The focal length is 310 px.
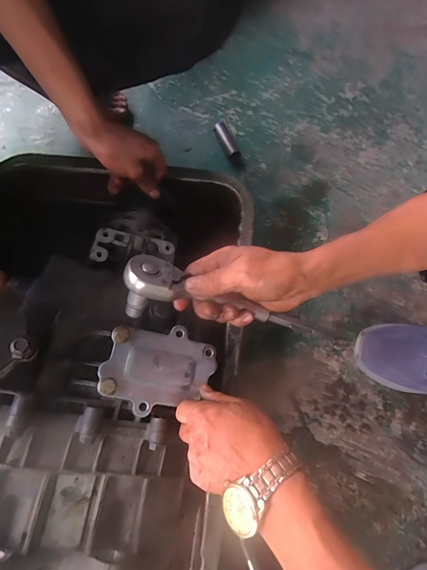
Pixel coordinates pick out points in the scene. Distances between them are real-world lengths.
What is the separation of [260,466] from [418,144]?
696mm

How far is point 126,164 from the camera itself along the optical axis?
0.391 meters

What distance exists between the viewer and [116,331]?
0.346 metres

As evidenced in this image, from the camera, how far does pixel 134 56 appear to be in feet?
1.428

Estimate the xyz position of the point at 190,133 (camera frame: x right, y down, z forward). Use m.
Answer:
(-0.047, -0.309, 0.632)

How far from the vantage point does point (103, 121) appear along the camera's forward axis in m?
0.352

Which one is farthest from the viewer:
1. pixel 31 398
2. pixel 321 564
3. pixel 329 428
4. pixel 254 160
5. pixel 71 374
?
pixel 254 160

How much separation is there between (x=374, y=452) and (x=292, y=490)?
28.9 cm

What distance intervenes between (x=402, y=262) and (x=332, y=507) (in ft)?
1.202

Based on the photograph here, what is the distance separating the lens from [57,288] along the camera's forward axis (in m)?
0.370

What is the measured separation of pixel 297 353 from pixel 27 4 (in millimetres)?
525

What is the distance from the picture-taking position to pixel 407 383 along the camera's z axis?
464 mm

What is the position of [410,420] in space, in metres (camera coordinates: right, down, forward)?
(0.304, 0.208, 0.480)

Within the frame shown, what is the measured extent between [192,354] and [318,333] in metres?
0.257

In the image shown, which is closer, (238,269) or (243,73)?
(238,269)

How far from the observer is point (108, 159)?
381mm

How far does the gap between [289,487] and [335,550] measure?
0.047 m

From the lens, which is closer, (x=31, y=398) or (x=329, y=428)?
(x=31, y=398)

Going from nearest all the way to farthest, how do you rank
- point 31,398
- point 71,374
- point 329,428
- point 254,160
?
point 31,398
point 71,374
point 329,428
point 254,160

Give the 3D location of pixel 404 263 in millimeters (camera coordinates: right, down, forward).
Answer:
(191, -22, 308)

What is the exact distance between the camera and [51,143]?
2.155ft

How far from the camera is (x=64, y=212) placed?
21.61 inches

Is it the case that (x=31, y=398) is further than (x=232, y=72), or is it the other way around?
(x=232, y=72)
